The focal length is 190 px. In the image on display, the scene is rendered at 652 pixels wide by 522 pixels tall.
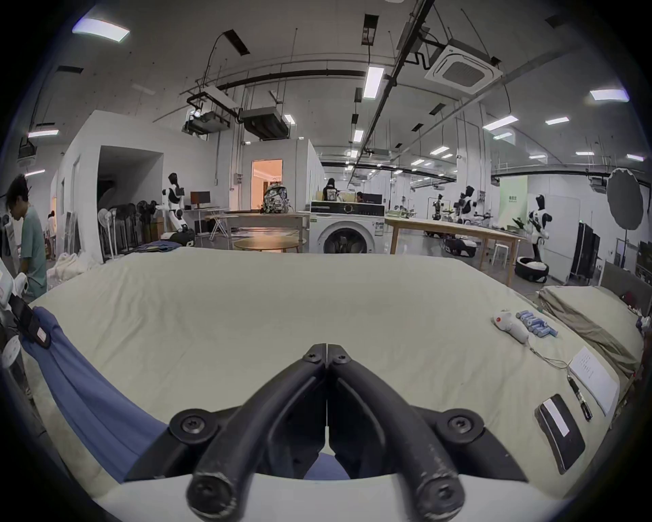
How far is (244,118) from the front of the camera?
4078 millimetres

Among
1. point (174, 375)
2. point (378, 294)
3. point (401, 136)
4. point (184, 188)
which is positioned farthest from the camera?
point (401, 136)

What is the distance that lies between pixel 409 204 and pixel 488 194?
3.304m

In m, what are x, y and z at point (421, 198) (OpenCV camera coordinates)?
(3.931, -2.561, 7.062)

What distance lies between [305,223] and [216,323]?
1314mm

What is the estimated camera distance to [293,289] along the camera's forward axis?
1.883 feet

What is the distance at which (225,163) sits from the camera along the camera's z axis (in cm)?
509.8

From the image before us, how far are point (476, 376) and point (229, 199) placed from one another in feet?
21.352

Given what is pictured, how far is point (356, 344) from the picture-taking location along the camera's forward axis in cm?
34.8

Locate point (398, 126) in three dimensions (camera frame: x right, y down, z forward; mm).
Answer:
(3352, -6205, 7123)

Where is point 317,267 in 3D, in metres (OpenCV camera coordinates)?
(-0.037, 0.026, 0.792)

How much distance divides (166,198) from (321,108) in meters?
7.011

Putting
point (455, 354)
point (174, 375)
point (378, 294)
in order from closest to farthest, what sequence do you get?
point (174, 375) → point (455, 354) → point (378, 294)

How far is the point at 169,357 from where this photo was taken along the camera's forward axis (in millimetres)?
250

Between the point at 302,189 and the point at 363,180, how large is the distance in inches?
119.84

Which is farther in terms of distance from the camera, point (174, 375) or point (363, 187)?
point (363, 187)

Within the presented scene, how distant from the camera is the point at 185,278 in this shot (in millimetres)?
581

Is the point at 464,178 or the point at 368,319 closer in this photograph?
the point at 368,319

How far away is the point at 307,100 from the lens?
18.901ft

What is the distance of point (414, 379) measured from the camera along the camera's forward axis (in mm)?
253

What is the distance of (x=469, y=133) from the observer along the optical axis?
4.301 meters

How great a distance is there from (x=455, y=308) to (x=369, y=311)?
0.261 m
